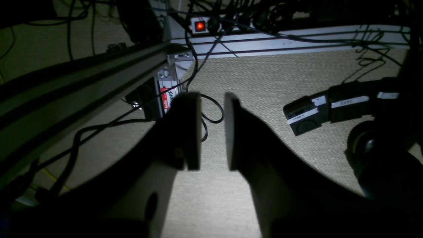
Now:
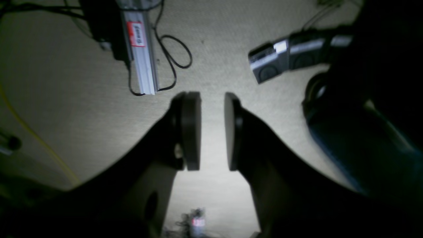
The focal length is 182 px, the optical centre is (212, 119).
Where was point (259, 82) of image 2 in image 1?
[296, 134]
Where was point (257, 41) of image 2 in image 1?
[294, 95]
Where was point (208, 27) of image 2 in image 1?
[241, 85]
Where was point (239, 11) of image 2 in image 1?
[274, 69]
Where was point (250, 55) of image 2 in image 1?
[286, 109]
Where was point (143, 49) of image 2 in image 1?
hidden
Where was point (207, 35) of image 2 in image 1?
[239, 92]
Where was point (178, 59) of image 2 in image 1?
[210, 115]
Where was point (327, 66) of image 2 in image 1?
[373, 117]
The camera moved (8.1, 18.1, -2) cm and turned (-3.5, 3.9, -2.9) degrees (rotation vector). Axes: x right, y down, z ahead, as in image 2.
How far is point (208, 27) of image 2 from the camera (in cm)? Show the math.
Match in image 1: (241, 85)
Lens distortion: small
Without the rotation = (241, 85) rotated by (3.5, -3.9, 2.9) degrees = (231, 75)
Parallax in y = 75 - 27 = 48 px
Pixels from centre = 75 - 119 = -44 px
Depth = (focal length * move down - pixels from centre * move ahead) / parallax = (182 * 18.1 - (-44) * (-2)) / 48 = (3294.2 - 88) / 48 = 3206.2 / 48 = 66.8 cm
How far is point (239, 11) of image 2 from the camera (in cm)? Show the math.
Match in image 1: (274, 69)
Lens distortion: small
Without the rotation = (274, 69) rotated by (3.5, -3.9, 2.9) degrees = (264, 61)
Parallax in y = 61 - 11 = 50 px
Pixels from centre = 61 - 119 = -58 px
Depth = (focal length * move down - pixels from centre * move ahead) / parallax = (182 * 18.1 - (-58) * (-2)) / 50 = (3294.2 - 116) / 50 = 3178.2 / 50 = 63.6 cm
